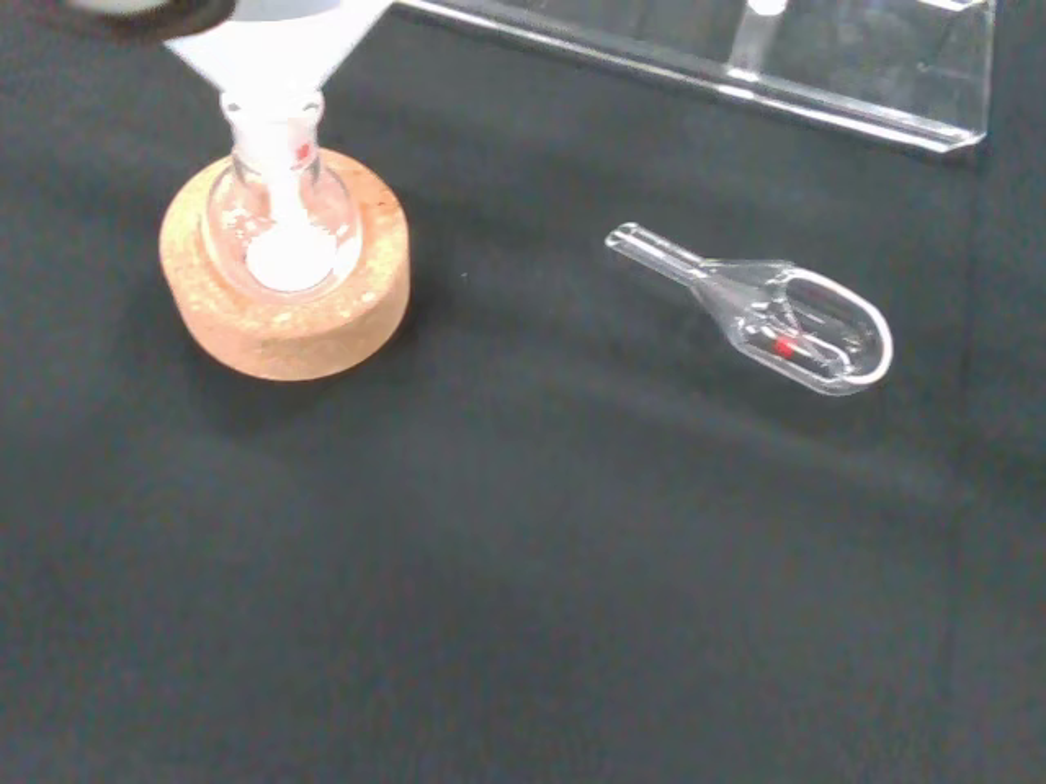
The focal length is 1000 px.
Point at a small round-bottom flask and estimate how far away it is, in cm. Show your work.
Location: (281, 227)
Edge pixels: (210, 197), (350, 197)
Size in pixels = 350 − 210 = 140 px
Real size ≈ 4.4 cm
Distance = focal length × real size / size in pixels = 1000 × 4.4 / 140 = 31.4 cm
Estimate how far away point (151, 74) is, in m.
0.395
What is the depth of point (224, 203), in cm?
31.5
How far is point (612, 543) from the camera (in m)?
0.321
